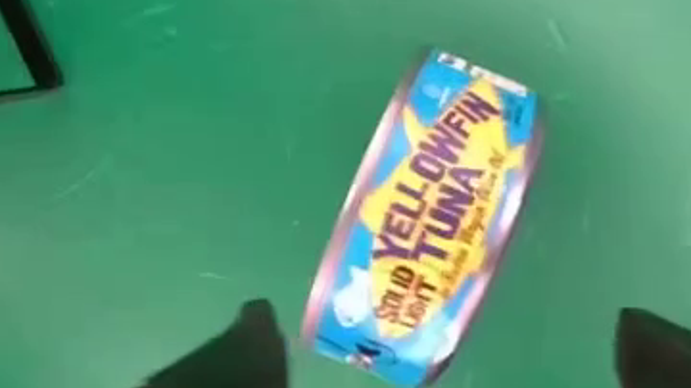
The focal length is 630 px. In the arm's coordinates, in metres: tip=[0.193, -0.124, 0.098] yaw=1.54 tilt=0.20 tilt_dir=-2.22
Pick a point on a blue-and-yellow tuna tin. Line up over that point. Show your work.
Blue-and-yellow tuna tin: pixel (450, 162)
Going straight down, the gripper lands at: (461, 301)
Gap right in the image ≈ -0.004 m
Gap up in the image ≈ 0.027 m
Image right, in the arm's axes = (cos(yaw), sin(yaw)) = (cos(1.54), sin(1.54)) = (0.031, 1.000)
Image up, in the arm's axes = (-sin(yaw), cos(yaw)) = (-1.000, 0.031)
Move = gap right × image right + gap up × image up = -0.004 × (0.031, 1.000) + 0.027 × (-1.000, 0.031) = (-0.027, -0.003) m
Goal = tip + move = (0.193, -0.124) + (-0.027, -0.003) = (0.166, -0.127) m
Length of the move = √((-0.027)² + (-0.003)²) = 0.027 m
Lined up before moving (within 0.02 m)? 0.027 ≥ 0.02, so no
